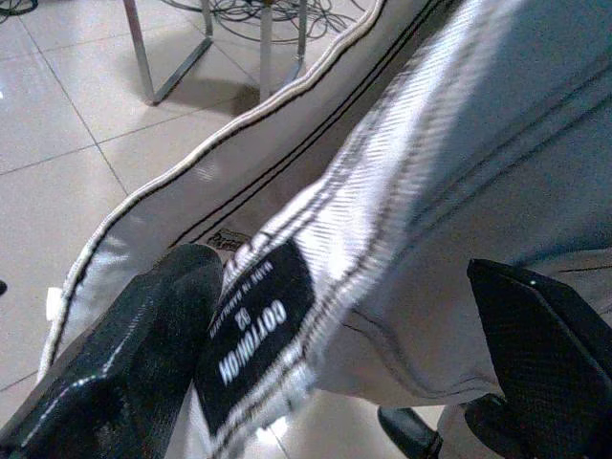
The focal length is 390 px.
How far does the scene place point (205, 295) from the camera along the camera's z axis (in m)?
0.081

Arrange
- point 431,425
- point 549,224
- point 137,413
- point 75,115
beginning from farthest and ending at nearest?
1. point 75,115
2. point 431,425
3. point 549,224
4. point 137,413

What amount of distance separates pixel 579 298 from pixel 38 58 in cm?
140.5

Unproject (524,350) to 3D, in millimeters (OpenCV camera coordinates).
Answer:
(45, 25, 79)

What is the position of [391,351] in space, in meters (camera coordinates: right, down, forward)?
(0.027, 0.041, 0.129)

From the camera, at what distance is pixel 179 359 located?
7.5cm

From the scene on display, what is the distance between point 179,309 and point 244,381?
2.0cm

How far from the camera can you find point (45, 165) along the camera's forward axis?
3.167ft

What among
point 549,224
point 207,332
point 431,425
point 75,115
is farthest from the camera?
point 75,115

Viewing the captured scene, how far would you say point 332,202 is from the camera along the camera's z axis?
3.47 inches

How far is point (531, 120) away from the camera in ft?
0.278

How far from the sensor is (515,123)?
84mm

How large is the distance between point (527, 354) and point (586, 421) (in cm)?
1.6

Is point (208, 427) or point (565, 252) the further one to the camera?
point (565, 252)

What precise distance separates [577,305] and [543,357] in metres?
0.012

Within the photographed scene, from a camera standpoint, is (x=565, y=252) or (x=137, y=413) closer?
(x=137, y=413)

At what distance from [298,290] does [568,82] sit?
7.3 cm

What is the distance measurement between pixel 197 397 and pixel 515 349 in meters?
0.069

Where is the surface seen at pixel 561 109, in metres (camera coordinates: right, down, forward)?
(0.056, -0.027, 0.085)

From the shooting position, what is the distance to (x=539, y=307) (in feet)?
0.242

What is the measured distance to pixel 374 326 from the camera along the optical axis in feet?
0.369

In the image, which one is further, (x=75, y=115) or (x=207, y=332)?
(x=75, y=115)

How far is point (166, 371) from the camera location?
0.230 feet
